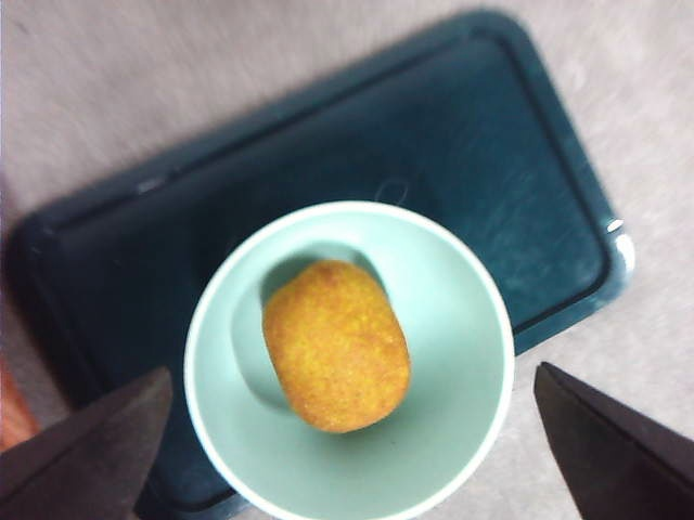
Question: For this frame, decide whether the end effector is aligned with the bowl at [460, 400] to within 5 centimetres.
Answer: No.

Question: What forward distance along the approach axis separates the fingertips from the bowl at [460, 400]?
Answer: 7.0 centimetres.

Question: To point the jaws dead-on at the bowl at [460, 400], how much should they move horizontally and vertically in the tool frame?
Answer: Right by 4.3 centimetres, down by 5.8 centimetres.

